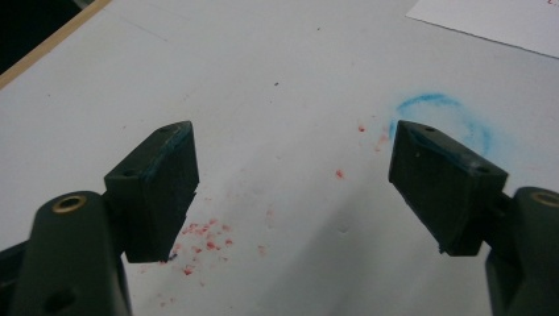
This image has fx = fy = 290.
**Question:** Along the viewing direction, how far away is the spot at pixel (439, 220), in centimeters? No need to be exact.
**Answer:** 8

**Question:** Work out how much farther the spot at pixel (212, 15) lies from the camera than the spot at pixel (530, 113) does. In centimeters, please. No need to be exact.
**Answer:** 13

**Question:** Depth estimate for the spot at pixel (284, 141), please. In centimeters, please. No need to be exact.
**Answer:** 17

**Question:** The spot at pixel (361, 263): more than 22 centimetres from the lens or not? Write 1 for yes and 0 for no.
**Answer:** 0

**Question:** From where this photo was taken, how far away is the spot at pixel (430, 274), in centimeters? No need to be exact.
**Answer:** 12

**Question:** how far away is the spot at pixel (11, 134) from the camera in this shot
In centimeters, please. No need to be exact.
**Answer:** 27

